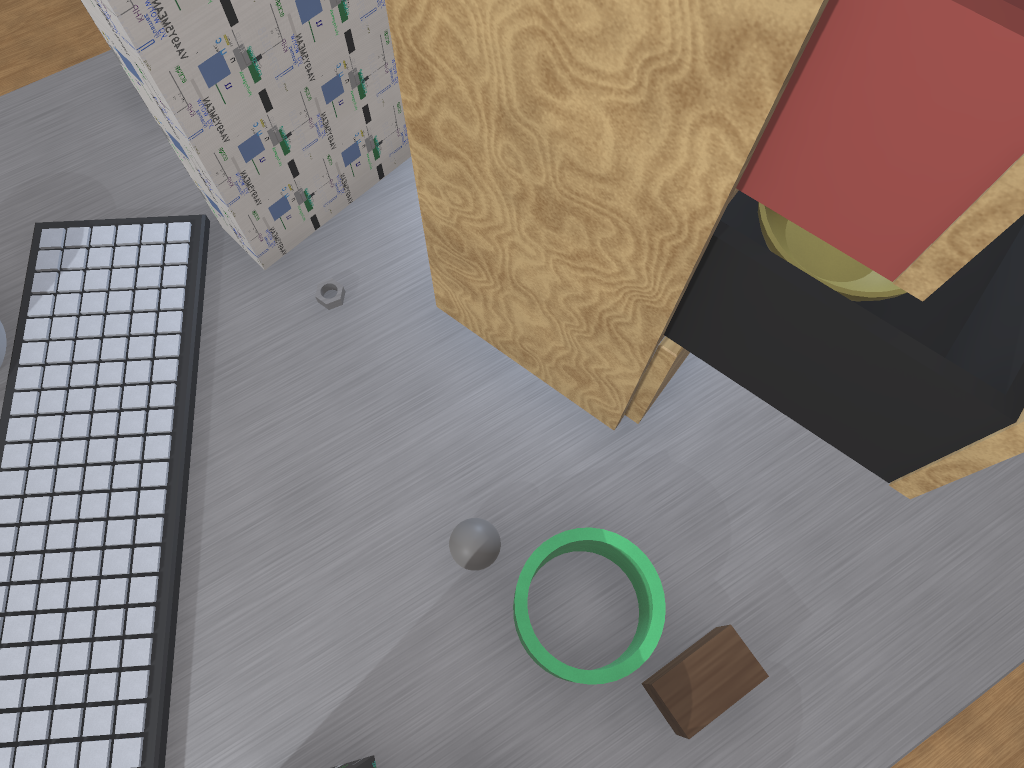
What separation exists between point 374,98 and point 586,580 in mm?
368

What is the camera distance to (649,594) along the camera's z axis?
466 mm

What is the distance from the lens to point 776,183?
275 mm

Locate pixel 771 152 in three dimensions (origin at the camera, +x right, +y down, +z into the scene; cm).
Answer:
(9.1, -8.1, 26.5)

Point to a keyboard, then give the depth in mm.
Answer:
(97, 489), 510 mm

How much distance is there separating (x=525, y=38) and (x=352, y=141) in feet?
1.009

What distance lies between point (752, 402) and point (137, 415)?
1.437 ft

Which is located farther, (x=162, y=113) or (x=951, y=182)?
(x=162, y=113)

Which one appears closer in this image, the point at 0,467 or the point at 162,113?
the point at 162,113

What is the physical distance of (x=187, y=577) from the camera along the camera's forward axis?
506 millimetres

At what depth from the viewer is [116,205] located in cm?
60.6

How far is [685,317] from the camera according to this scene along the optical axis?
1.274 ft

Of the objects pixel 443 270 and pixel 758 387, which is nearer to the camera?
pixel 758 387

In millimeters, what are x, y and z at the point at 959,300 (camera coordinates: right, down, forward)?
(251, -47, 425)

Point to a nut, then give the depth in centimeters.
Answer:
(327, 287), 57.8 centimeters

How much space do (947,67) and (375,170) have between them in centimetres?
46.7

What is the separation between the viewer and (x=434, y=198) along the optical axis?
0.433 meters

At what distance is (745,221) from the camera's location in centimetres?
44.0

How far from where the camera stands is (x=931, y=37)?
199 millimetres
